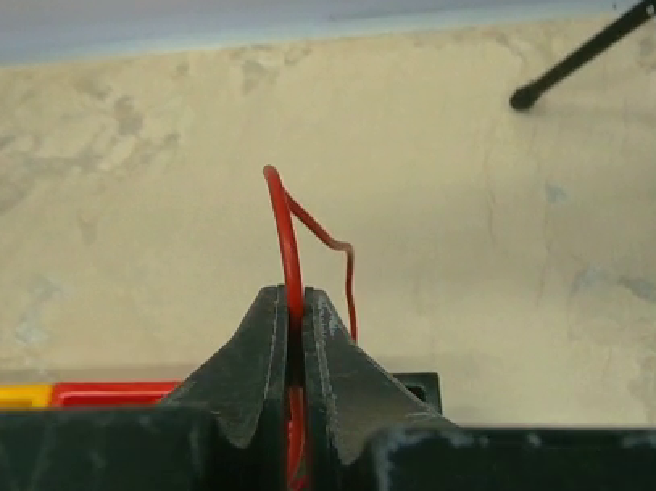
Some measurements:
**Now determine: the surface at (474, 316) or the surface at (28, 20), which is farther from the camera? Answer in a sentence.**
Seen from the camera, of the surface at (474, 316) and the surface at (28, 20) the further one is the surface at (28, 20).

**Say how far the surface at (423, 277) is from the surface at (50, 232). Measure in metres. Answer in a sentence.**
The straight-line distance between the surface at (423, 277) and the surface at (50, 232) is 0.318 meters.

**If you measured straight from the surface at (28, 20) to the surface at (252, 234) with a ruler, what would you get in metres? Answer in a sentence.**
A straight line from the surface at (28, 20) to the surface at (252, 234) would be 0.338 meters long.

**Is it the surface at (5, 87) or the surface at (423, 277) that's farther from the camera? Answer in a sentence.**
Comparing the surface at (423, 277) and the surface at (5, 87), the more distant object is the surface at (5, 87).

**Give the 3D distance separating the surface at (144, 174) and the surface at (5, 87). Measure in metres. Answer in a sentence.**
From the surface at (144, 174) to the surface at (5, 87) it is 0.199 meters.

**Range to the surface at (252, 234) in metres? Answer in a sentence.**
The surface at (252, 234) appears at a camera distance of 0.514 meters.

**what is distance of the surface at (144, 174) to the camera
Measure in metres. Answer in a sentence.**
The distance from the camera to the surface at (144, 174) comes out to 0.550 meters.

